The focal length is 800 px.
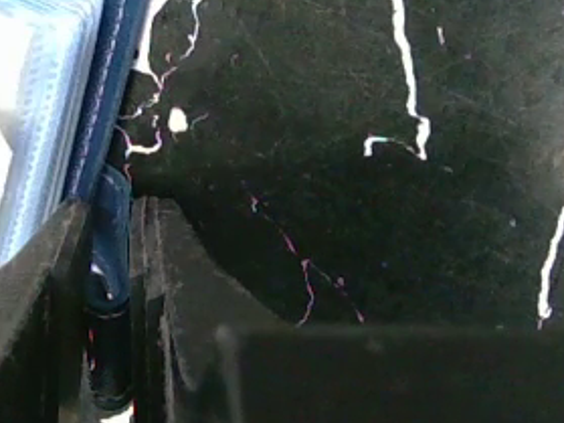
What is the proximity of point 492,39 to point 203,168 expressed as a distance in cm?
5.4

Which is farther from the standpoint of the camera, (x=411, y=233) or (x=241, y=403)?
(x=411, y=233)

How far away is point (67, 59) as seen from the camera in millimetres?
130

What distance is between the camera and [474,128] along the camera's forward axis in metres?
0.13

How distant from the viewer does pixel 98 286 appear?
14.7cm

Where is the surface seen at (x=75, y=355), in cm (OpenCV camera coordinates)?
(-3.5, 2.4, 13.3)

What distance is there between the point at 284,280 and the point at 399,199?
27 mm

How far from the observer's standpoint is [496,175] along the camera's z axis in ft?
0.43

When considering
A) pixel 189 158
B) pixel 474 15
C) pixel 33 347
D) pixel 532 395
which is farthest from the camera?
pixel 189 158

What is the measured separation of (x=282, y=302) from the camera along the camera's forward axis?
0.494 feet

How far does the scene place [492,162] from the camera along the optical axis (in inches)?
5.11

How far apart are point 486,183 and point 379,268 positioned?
0.02 metres

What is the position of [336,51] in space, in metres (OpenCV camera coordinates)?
(0.009, -0.026, 0.130)

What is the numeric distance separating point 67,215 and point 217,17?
0.138ft

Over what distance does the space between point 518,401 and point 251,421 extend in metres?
0.01

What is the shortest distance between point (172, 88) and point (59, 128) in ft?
0.07

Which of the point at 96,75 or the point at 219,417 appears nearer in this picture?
the point at 219,417

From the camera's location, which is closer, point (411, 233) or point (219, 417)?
point (219, 417)

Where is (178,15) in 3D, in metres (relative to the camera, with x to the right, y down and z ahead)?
(-0.018, -0.034, 0.135)

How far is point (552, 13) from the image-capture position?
0.390 feet

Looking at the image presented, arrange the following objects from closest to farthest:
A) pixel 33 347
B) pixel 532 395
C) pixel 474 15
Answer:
pixel 532 395, pixel 33 347, pixel 474 15

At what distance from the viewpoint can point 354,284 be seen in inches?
5.70

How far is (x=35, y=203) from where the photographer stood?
14.4cm
